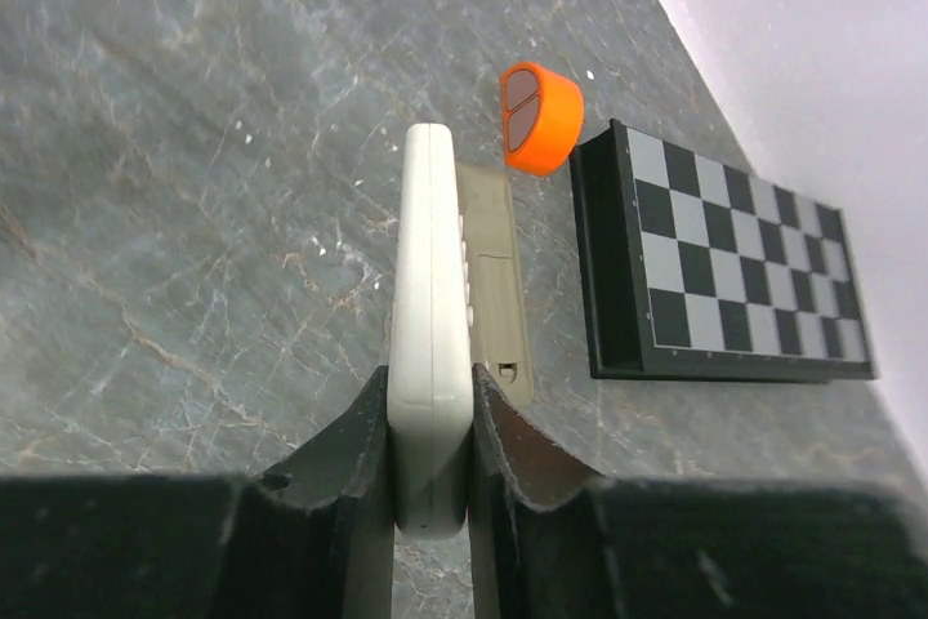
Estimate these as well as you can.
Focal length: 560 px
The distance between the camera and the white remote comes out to 0.102 m.
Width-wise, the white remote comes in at 0.016 m.
